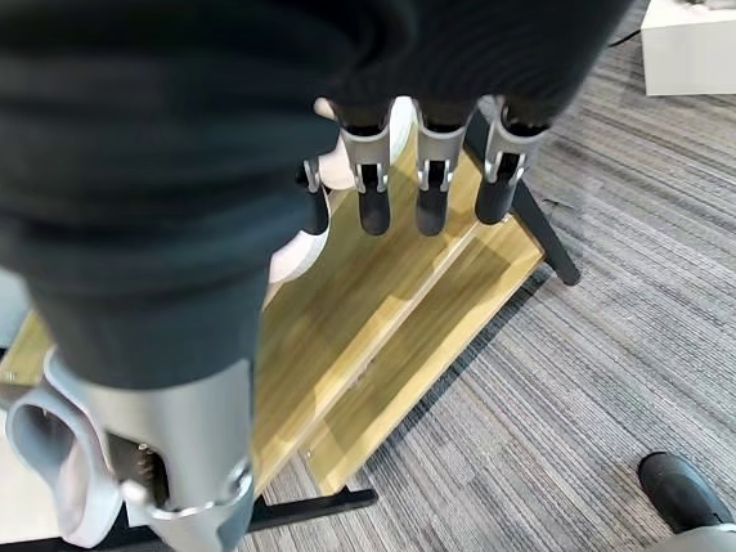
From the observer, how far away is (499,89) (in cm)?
6.8

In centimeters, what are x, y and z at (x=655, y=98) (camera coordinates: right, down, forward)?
(44.3, -27.2, 65.7)

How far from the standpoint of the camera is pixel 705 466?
483mm

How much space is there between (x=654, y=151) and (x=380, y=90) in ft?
2.382

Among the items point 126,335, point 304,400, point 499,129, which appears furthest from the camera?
point 304,400

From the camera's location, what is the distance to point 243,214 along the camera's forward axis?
2.12 inches

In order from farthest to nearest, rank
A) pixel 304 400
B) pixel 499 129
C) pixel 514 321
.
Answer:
pixel 514 321 > pixel 304 400 > pixel 499 129

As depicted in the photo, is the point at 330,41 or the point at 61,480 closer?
the point at 330,41

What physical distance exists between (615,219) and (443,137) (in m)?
0.619

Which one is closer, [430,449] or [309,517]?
[309,517]

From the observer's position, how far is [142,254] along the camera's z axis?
0.047m

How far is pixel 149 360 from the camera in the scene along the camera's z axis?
0.051 meters

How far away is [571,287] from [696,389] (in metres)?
0.202

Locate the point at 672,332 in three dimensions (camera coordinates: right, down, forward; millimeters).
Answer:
(407, 77, 548)

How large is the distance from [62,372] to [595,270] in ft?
2.219

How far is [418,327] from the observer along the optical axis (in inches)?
25.29

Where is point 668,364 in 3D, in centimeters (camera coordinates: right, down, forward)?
(39.8, 11.8, 53.8)

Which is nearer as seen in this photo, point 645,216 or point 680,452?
point 680,452

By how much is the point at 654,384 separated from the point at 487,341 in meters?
0.230

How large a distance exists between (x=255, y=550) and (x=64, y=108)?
38.70 inches

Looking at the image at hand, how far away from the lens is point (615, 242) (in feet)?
2.039

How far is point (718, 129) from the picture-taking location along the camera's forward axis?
23.47 inches

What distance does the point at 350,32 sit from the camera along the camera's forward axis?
5.3 cm
